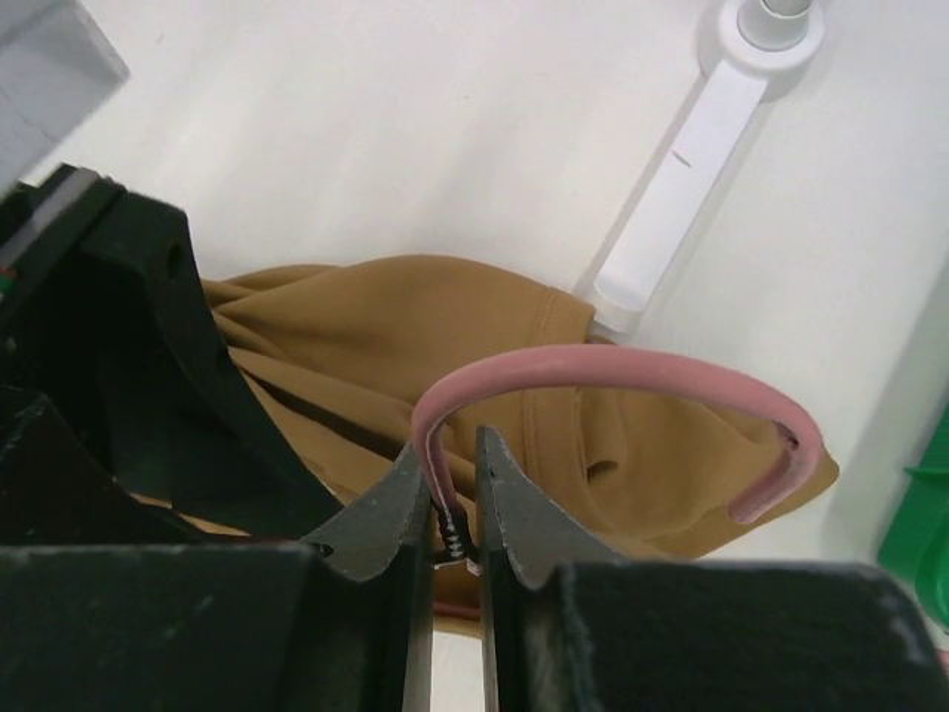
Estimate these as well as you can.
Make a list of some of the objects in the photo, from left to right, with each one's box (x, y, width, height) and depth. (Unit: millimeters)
1. brown cloth: [205, 257, 633, 351], 297 mm
2. white lamp base: [581, 0, 243, 334], 301 mm
3. green plastic container: [878, 408, 71, 219], 257 mm

